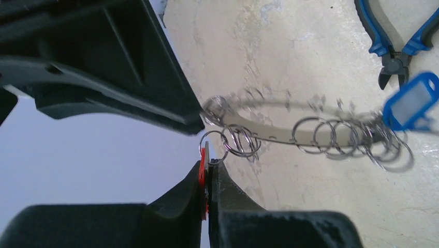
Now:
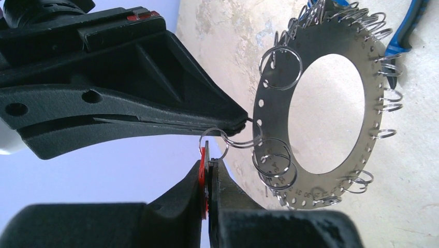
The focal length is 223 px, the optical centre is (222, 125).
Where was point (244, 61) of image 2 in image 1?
[243, 35]
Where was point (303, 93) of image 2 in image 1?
[303, 80]
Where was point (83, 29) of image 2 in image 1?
out of view
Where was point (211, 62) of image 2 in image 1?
[207, 31]
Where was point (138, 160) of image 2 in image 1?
[117, 127]
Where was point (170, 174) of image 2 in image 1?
[150, 146]
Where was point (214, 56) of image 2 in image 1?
[211, 25]
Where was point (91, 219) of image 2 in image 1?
on the gripper
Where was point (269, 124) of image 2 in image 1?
moved
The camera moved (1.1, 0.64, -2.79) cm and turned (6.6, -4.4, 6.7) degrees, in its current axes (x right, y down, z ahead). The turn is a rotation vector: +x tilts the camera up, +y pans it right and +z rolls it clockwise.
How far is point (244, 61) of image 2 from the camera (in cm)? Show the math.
Same point in image 1: (243, 35)
Lens distortion: small
Corrected for the turn = (243, 35) rotated by (-6.6, 4.4, -6.7) degrees = (250, 60)
Shift in x = 250 - 244 = 6 px, too small to triangulate
Estimated depth ~ 51.2 cm
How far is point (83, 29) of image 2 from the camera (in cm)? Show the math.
Same point in image 1: out of view, so can't triangulate
Estimated depth ~ 12.2 cm
